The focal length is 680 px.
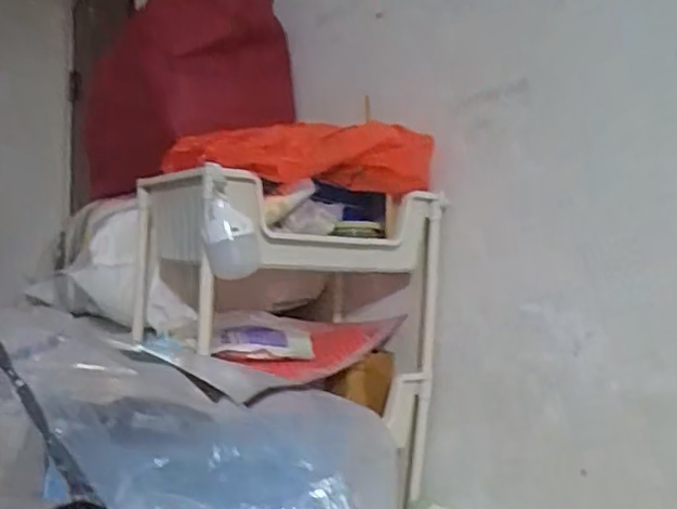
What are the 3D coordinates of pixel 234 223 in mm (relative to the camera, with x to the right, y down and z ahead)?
(-122, -36, 800)

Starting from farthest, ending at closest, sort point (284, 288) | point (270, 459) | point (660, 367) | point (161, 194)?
point (284, 288) → point (161, 194) → point (660, 367) → point (270, 459)

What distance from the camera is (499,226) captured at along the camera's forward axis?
100.5 cm

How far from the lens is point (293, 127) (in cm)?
96.7

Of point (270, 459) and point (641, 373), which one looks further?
point (641, 373)

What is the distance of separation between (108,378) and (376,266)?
532 mm

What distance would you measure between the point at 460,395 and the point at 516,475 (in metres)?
0.144

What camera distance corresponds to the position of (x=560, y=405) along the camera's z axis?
89.2 centimetres

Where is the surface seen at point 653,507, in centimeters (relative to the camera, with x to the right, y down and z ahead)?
(36.2, 29.0, 78.3)

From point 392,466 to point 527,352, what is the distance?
0.293 meters

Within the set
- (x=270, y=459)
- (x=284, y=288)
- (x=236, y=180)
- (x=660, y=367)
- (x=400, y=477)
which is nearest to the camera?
(x=270, y=459)

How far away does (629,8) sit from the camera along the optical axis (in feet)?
2.977

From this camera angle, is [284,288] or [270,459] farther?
[284,288]

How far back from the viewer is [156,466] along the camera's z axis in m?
0.397

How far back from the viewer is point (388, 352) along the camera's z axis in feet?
3.548

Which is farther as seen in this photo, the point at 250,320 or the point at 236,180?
the point at 250,320

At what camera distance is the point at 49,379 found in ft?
1.668

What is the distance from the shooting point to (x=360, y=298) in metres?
1.185

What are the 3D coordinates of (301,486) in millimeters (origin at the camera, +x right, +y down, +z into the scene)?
(-23, 144, 423)

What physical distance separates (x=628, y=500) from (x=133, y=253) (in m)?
0.810

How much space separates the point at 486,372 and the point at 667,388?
0.913ft

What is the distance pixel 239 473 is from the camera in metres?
0.419

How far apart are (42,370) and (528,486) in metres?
0.678
